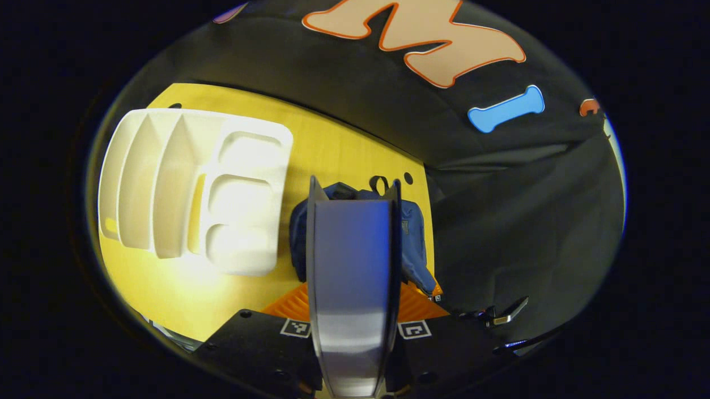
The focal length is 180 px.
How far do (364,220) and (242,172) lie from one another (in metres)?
0.225

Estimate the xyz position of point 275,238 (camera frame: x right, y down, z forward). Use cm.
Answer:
(-11.1, 6.1, 22.9)

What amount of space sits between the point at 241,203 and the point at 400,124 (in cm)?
47.5

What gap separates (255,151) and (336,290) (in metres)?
0.255

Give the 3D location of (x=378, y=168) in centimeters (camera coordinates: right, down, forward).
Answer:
(8.1, -12.1, 60.8)

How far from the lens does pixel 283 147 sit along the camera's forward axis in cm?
25.3

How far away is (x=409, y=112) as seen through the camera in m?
0.420

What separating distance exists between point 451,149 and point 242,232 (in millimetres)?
667

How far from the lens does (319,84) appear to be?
0.343m

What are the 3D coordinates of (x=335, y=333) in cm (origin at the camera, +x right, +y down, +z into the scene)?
(-0.9, 7.1, 6.3)

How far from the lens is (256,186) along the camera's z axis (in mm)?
233

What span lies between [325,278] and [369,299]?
2.1cm

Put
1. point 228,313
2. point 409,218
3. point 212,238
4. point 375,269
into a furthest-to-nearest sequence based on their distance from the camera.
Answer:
point 409,218, point 228,313, point 212,238, point 375,269

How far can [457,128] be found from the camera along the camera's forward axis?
43.9 cm

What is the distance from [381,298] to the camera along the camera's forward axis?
0.066 m

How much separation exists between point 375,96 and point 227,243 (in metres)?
0.455

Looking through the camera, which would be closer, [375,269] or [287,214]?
[375,269]

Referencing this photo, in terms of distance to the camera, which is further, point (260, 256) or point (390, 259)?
point (260, 256)

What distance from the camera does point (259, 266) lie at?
8.09 inches

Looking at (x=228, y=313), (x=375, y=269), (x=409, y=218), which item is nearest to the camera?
(x=375, y=269)

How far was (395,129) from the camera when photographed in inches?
20.44

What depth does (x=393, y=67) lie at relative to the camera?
10.65 inches

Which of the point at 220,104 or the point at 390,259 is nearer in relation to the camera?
the point at 390,259
